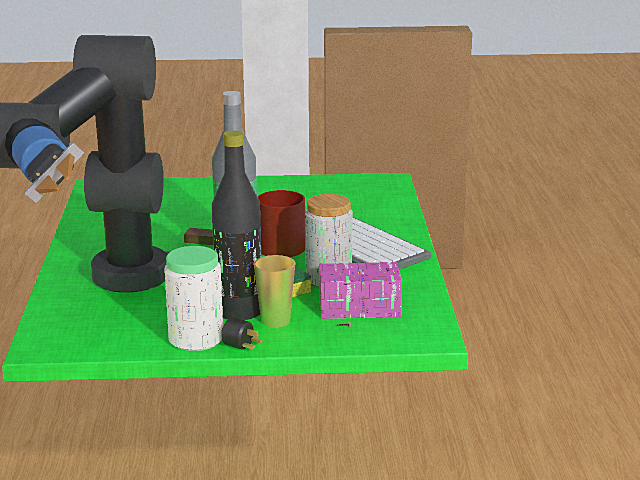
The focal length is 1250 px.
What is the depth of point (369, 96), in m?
3.809
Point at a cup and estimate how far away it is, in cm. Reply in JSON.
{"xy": [275, 289], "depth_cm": 193.3}
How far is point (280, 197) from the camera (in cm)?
226.1
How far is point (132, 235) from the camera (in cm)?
207.5
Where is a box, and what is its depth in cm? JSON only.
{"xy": [360, 290], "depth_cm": 197.6}
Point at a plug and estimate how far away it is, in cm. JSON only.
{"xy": [239, 334], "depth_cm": 187.7}
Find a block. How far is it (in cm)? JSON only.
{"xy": [199, 236], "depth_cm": 227.0}
